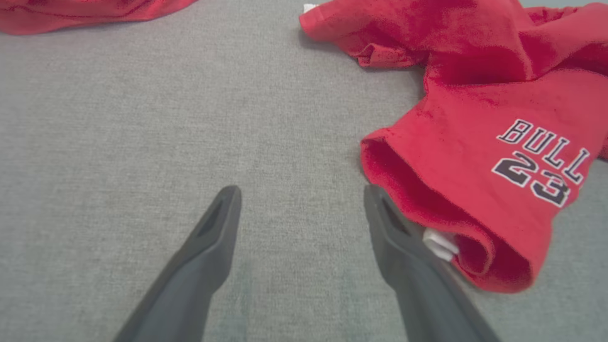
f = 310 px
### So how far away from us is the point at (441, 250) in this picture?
~0.15m

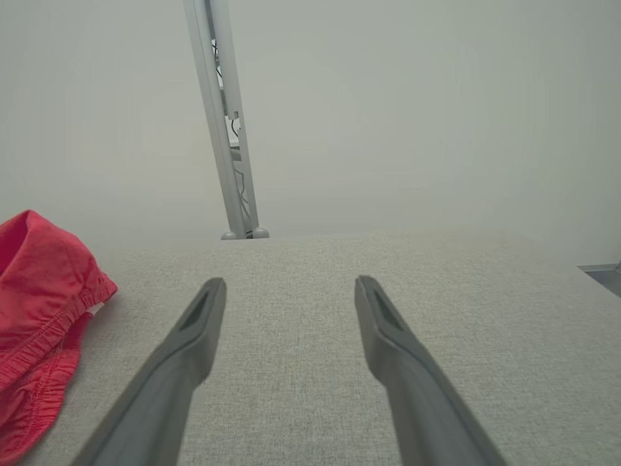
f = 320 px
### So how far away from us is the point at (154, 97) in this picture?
~0.60m

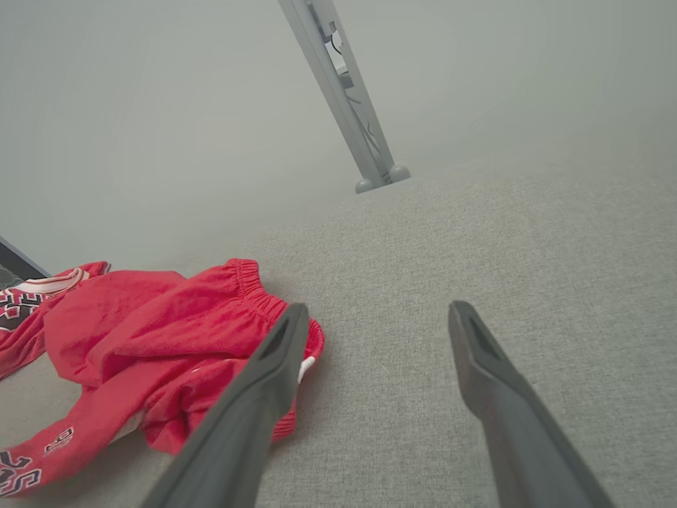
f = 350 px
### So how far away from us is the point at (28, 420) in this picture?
~0.35m

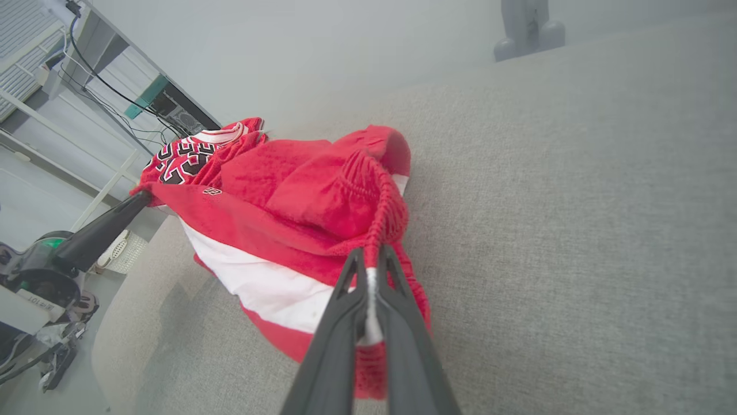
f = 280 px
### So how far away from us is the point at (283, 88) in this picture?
~0.79m

